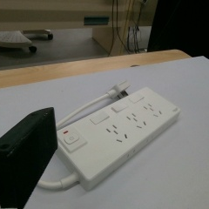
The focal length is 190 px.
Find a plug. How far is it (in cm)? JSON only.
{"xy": [120, 90], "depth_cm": 34.9}
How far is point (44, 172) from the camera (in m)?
0.240
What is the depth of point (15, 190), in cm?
6.5
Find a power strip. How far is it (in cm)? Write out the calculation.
Pixel: (123, 130)
Edges: (100, 109), (134, 152)
Size in the image = √((134 − 100)² + (152 − 109)²) = 55 px
Actual size ≈ 8.6 cm
Depth = focal length × actual size / size in the image = 190 × 8.6 / 55 = 29.7 cm
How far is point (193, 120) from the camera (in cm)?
36.4
